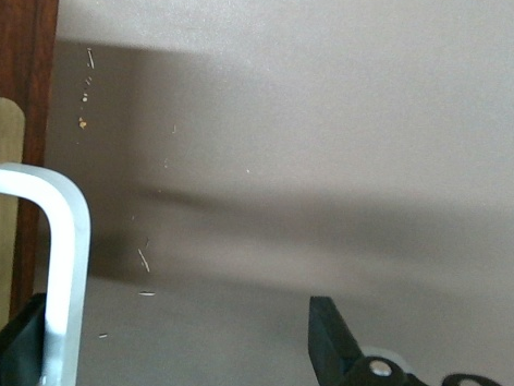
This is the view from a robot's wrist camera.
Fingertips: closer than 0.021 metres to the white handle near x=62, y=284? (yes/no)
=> no
